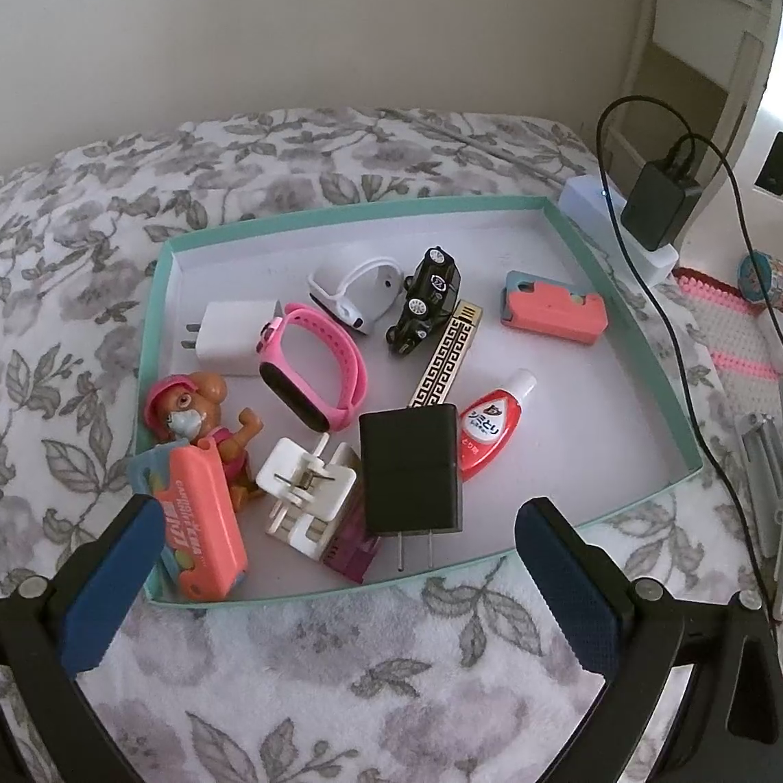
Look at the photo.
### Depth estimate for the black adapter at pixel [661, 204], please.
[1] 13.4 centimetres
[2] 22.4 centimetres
[2] 22.4 centimetres

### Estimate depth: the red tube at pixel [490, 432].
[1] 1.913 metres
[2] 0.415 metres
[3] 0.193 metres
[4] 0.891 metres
[3] 0.193 metres

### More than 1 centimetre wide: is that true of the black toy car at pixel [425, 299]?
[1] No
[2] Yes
[2] Yes

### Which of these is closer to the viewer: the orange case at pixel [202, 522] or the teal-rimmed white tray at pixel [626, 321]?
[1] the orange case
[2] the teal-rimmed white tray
[1] the orange case

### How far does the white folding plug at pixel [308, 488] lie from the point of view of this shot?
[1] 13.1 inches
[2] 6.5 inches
[2] 6.5 inches

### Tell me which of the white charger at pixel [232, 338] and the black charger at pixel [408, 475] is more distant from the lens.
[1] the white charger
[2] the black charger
[1] the white charger

